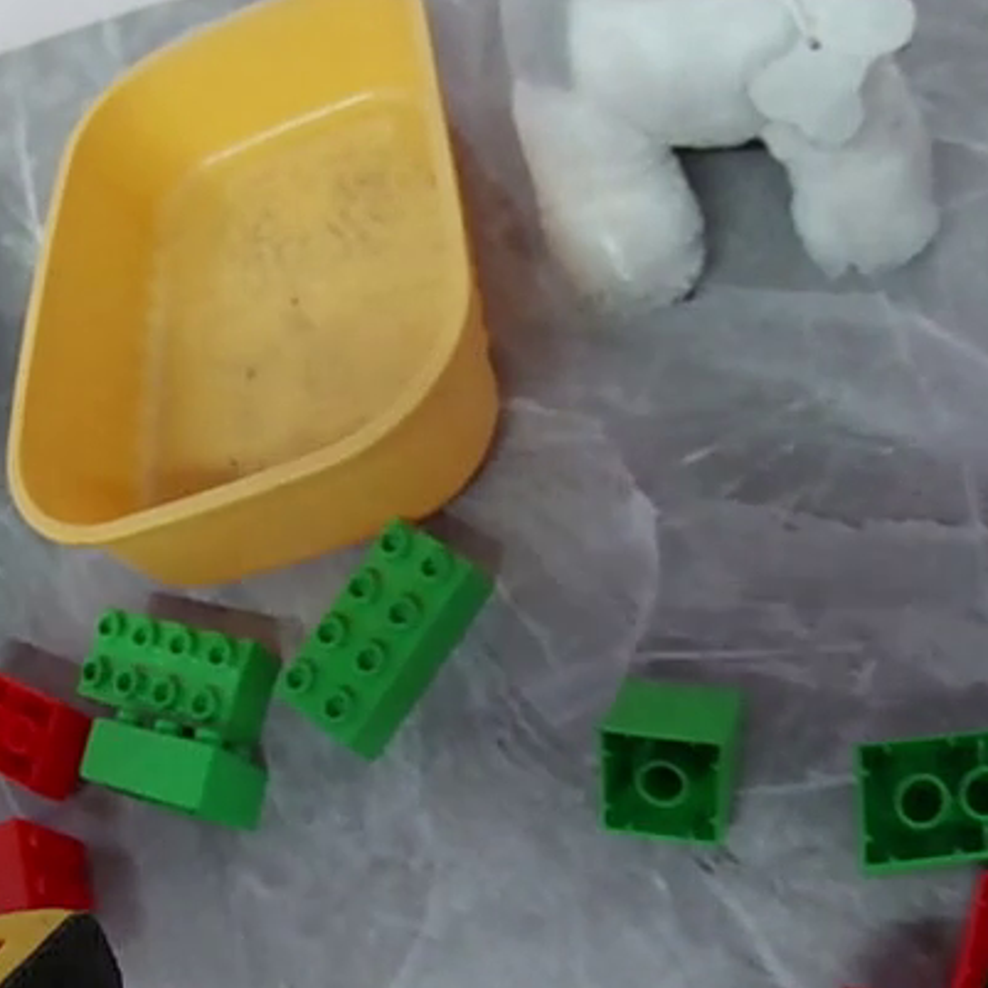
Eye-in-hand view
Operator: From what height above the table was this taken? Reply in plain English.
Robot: The camera is at 0.270 m.
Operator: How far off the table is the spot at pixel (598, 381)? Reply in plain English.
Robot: Its height is 0.000 m.
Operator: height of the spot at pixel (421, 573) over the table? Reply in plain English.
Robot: Its height is 0.022 m.
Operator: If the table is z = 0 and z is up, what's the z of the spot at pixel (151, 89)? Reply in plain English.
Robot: Its height is 0.054 m.
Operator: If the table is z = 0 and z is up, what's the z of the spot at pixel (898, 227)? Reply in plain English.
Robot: It's 0.021 m up.
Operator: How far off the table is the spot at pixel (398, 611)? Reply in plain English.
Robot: It's 0.020 m up.
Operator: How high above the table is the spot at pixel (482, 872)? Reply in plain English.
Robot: It's 0.000 m up.
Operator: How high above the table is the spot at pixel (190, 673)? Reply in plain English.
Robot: Its height is 0.020 m.
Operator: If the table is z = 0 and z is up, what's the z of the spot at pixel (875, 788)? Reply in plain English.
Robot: It's 0.018 m up.
